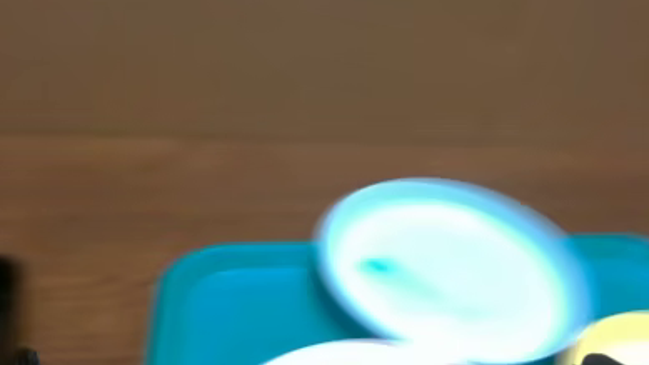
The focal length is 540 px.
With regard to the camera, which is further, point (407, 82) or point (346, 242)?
point (407, 82)

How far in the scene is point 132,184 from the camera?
1.648 ft

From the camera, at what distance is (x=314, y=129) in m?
0.631

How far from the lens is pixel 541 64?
633 mm

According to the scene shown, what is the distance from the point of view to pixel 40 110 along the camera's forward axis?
578mm

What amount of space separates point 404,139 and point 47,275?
0.415 metres

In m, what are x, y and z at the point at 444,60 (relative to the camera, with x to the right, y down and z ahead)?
(0.135, -0.137, 0.615)

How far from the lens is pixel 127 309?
356mm

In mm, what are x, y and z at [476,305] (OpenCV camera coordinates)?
(104, 85, 376)

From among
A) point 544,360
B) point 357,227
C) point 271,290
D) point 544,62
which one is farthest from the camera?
point 544,62

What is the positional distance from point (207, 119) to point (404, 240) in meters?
0.291

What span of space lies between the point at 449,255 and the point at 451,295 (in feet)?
0.148

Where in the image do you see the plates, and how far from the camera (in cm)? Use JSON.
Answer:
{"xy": [451, 260], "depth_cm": 41.5}

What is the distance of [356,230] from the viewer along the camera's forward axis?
16.45 inches

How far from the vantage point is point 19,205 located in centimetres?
45.2

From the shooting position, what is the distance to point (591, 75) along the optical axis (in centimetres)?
64.8

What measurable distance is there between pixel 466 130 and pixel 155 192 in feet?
1.222
